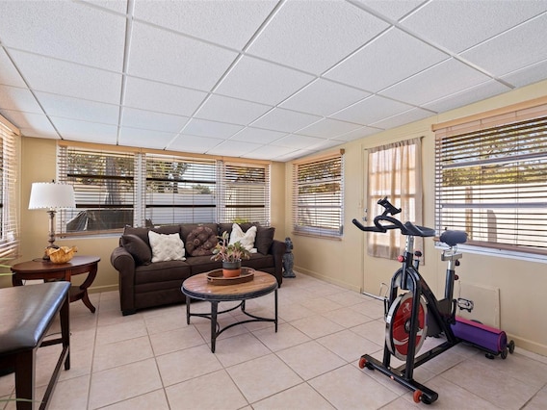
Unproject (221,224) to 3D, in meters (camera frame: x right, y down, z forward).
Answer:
(-0.94, 0.35, 4.85)

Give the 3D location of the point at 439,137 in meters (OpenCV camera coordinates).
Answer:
(1.90, -0.78, 3.18)

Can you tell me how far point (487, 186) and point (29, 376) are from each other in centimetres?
374

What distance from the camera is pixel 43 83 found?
224cm

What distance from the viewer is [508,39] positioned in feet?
5.93

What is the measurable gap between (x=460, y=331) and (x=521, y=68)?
2.28 m

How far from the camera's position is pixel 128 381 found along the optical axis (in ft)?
6.64

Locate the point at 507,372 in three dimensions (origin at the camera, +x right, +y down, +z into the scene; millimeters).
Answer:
(1828, 1317, 2178)

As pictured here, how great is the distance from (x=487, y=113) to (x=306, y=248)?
11.3 ft

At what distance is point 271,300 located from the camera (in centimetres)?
379

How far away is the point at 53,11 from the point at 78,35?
19cm

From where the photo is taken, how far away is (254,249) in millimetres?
4562

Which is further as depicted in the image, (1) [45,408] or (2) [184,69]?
(2) [184,69]

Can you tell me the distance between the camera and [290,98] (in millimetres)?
2657

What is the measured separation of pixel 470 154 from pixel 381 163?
1084 millimetres

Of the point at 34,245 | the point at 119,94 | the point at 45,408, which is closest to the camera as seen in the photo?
the point at 45,408

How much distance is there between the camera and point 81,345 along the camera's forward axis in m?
2.54

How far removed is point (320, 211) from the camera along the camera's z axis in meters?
5.02

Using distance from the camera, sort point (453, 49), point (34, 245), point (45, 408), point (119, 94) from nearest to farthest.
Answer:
point (45, 408) < point (453, 49) < point (119, 94) < point (34, 245)

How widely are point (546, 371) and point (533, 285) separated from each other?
0.67m

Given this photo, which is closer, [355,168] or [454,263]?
[454,263]

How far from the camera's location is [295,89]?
2.45m

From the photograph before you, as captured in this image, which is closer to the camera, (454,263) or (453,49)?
(453,49)
